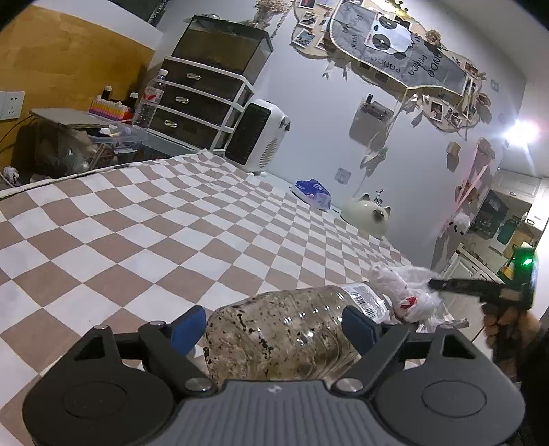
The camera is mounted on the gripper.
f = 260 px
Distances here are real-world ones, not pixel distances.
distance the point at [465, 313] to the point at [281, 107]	2174 mm
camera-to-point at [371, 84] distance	782 mm
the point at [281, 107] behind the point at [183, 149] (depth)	203 mm
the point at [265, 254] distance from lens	326 mm
